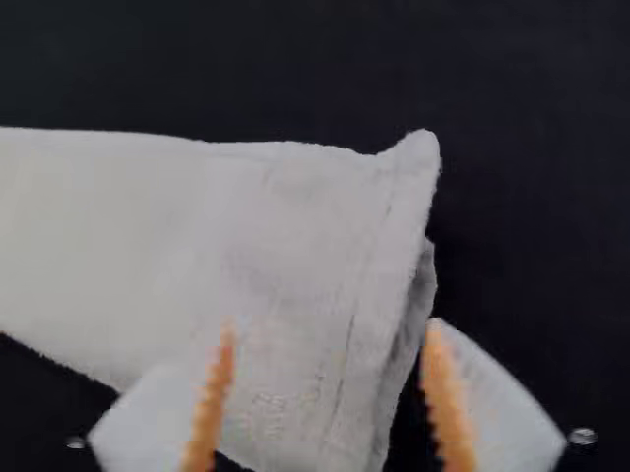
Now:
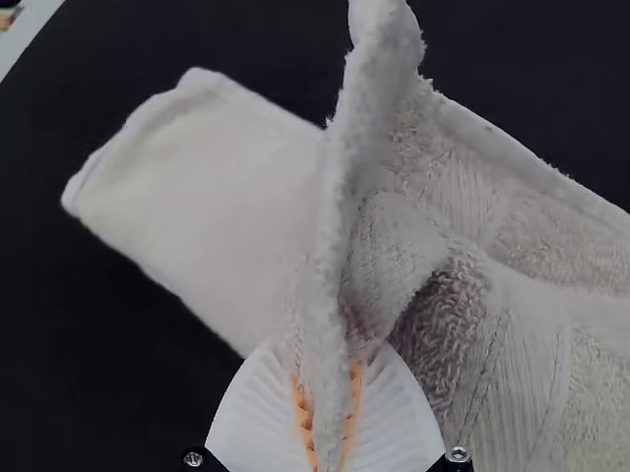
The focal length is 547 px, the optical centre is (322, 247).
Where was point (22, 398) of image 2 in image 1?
out of view
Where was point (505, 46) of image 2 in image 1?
[171, 20]
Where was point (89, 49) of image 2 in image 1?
out of view
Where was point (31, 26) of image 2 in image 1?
out of view
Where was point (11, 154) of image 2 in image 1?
out of view
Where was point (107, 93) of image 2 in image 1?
out of view
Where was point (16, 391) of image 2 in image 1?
out of view
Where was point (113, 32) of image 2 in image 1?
out of view
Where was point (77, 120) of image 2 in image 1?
out of view
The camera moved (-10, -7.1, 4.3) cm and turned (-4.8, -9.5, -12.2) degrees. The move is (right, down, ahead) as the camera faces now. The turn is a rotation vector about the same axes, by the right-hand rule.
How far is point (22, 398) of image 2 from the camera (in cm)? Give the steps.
Match in image 1: out of view, so can't triangulate
Estimated depth ≈ 27.0 cm
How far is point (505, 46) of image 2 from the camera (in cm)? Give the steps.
Match in image 1: (171, 20)
Lens distortion: too large to triangulate
Estimated depth ≈ 23.8 cm
